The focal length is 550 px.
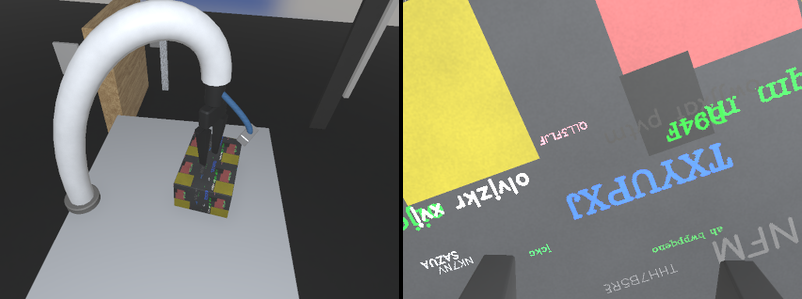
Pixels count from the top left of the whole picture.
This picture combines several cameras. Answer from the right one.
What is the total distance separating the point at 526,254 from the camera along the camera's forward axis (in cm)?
14.6

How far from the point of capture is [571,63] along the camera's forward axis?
0.413ft

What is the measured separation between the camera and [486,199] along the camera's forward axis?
5.47 inches

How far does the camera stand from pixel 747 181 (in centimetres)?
14.0

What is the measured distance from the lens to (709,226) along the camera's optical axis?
0.474ft

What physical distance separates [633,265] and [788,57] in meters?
0.066

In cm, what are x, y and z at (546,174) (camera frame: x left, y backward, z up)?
(1.4, -13.7, -0.6)

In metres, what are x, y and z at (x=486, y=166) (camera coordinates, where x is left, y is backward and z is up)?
(0.029, -0.135, -0.004)

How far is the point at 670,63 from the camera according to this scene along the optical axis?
12.7 cm

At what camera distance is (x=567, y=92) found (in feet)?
0.422

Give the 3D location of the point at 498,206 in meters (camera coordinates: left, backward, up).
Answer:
(0.027, -0.140, -0.015)

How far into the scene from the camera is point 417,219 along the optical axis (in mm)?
140

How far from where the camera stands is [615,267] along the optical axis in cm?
14.8
